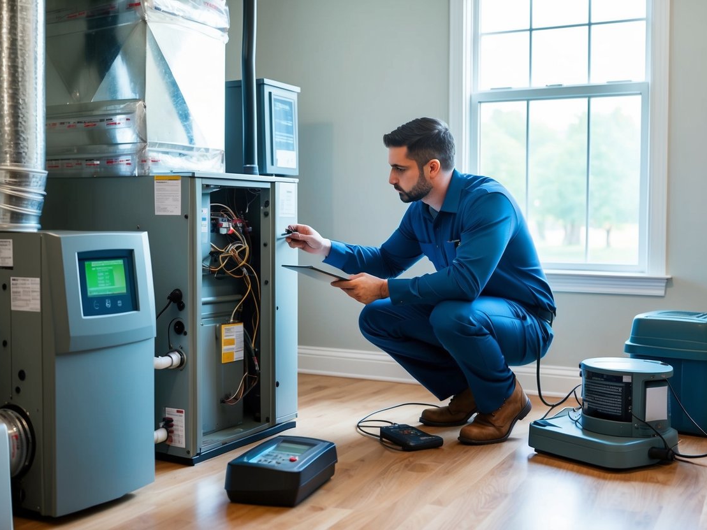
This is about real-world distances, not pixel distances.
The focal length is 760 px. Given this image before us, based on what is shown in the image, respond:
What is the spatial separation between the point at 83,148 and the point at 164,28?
1.66 feet

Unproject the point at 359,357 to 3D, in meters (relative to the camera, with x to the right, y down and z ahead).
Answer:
(0.03, 0.49, 4.03)

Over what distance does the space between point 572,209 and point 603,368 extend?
1.30 m

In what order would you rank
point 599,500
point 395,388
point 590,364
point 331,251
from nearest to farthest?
point 599,500, point 590,364, point 331,251, point 395,388

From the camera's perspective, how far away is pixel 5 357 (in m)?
2.08

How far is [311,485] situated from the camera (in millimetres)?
2181

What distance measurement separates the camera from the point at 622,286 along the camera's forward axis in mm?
3427

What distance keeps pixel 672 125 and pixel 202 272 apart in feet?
6.98

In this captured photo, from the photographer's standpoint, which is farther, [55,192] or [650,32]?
[650,32]

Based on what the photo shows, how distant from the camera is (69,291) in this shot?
1.97m

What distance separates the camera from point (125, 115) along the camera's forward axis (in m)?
2.55

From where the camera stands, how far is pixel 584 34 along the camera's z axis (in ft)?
11.7

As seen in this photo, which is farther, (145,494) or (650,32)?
(650,32)

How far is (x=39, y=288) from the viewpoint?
1.98 metres

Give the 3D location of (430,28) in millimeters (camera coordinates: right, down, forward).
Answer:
(381, -1179, 3794)

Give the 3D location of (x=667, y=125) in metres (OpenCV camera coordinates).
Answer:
(1.37, -0.61, 3.31)

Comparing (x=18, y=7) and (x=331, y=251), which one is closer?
(x=18, y=7)

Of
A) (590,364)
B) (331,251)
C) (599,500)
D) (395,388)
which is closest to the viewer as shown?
(599,500)

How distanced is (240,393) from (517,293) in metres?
1.11

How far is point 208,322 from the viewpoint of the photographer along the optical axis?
2.66m

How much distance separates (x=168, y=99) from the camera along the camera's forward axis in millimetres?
2604

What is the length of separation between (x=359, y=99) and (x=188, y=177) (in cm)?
173

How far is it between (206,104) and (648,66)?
2.00 m
